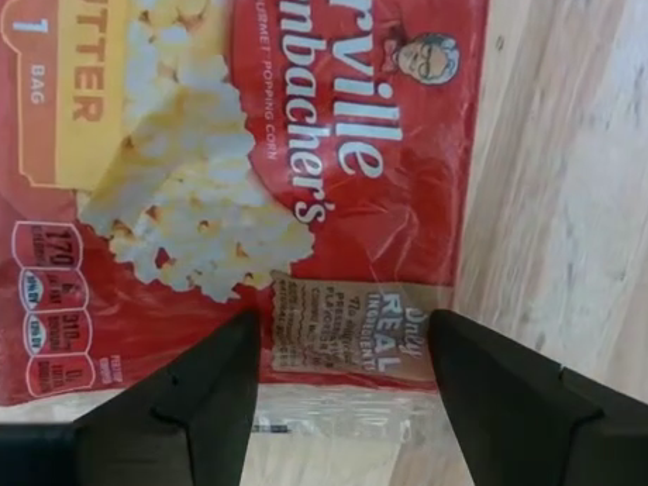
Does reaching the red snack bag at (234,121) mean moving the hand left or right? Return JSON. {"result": "left"}
